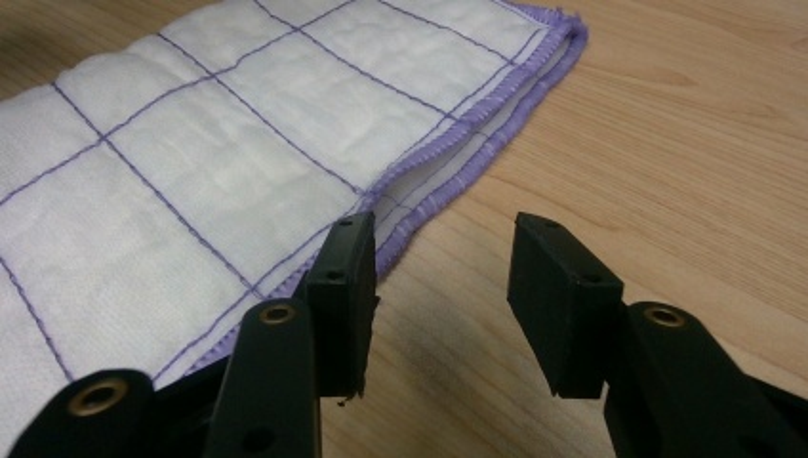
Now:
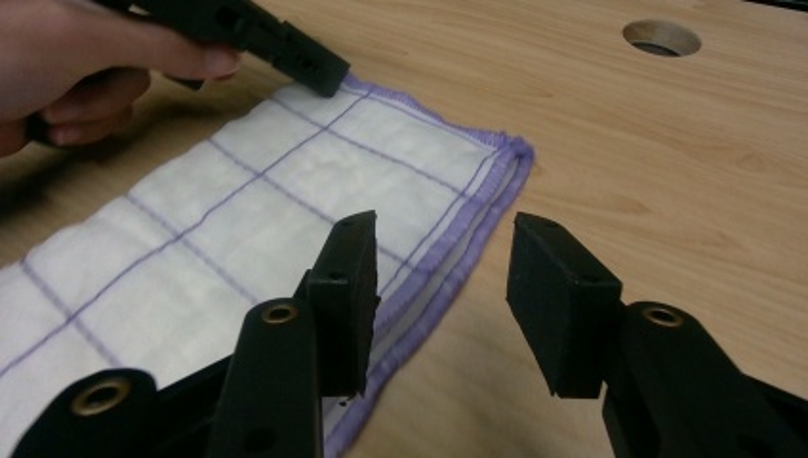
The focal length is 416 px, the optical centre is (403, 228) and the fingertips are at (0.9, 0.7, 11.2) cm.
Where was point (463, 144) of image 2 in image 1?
[514, 17]
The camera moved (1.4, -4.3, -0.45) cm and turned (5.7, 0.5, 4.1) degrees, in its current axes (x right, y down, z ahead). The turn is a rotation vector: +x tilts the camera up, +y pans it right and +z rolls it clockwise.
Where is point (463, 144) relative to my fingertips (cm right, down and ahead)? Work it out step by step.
Match in image 1: (514, 17)
Lens distortion: small
Without the rotation = (514, 17) rotated by (-5.7, -0.5, -4.1) degrees = (492, 60)
Parallax in y = 60 - 144 = -84 px
Pixels from centre = 60 - 228 = -168 px
Depth = (focal length * move down - pixels from centre * move ahead) / parallax = (416 * (-4.3) - (-168) * (-0.45)) / (-84) = (-1788.8 - 75.6) / (-84) = -1864.4 / (-84) = 22.2 cm
Right of the camera = (x - centre x) * depth / focal length = (463 - 403) * 22.2 / 416 = 3.2 cm
Down from the camera = (y - centre y) * depth / focal length = (144 - 228) * 22.2 / 416 = -4.5 cm
From the fingertips = (right, down, depth) - fingertips = (3.2, -4.5, 22.2) - (0.9, 0.7, 11.2) = (2.3, -5.2, 11.0) cm
Would the fingertips close on that exact spot? no
